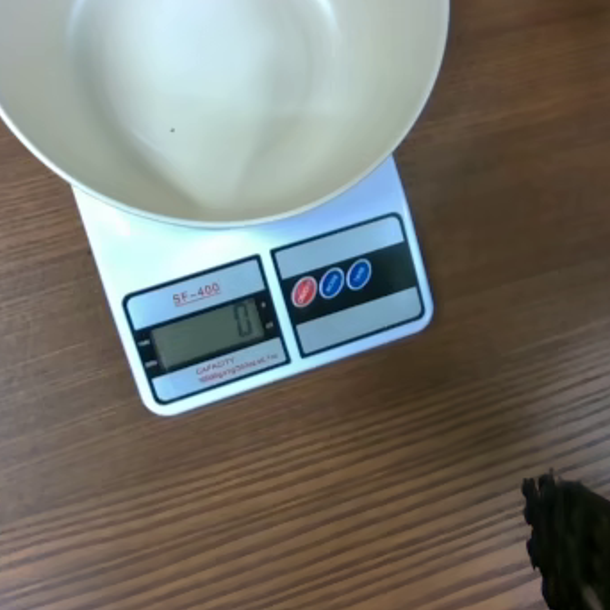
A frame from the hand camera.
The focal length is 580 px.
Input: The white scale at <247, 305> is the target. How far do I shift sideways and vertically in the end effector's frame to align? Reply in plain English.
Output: To center the white scale at <247, 305> on the tool axis, the gripper moves 1.3 centimeters left and 5.2 centimeters down.
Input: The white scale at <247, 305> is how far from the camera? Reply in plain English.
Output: By my estimate, the white scale at <247, 305> is 27.7 centimeters from the camera.
